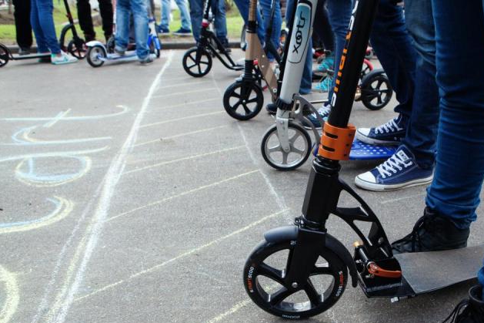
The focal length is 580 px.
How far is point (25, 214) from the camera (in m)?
1.578
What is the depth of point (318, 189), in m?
1.036
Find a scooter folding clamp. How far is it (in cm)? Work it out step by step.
Location: (336, 142)
Edge pixels: (325, 157), (350, 124)
Apparent size = sqrt((350 - 325)^2 + (157 - 124)^2) = 41 px
Physical size: about 7.3 cm
Depth = focal length * physical size / apparent size = 580 * 7.3 / 41 = 103.3 cm
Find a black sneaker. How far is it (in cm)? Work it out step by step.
Location: (432, 235)
Edge pixels: (392, 243), (468, 229)
Apparent size = sqrt((468 - 392)^2 + (243 - 229)^2) = 77 px
Physical size: about 17.1 cm
Depth = focal length * physical size / apparent size = 580 * 17.1 / 77 = 128.8 cm
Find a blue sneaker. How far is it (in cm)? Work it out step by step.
Location: (395, 173)
Edge pixels: (354, 182), (432, 169)
Apparent size = sqrt((432 - 354)^2 + (182 - 169)^2) = 79 px
Physical size: about 23.9 cm
Depth = focal length * physical size / apparent size = 580 * 23.9 / 79 = 175.5 cm
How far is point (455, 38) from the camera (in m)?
1.107
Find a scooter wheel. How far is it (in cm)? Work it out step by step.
Location: (292, 293)
Edge pixels: (243, 274), (345, 289)
Apparent size = sqrt((345 - 243)^2 + (289 - 274)^2) = 103 px
Physical size: about 20.1 cm
Depth = focal length * physical size / apparent size = 580 * 20.1 / 103 = 113.2 cm
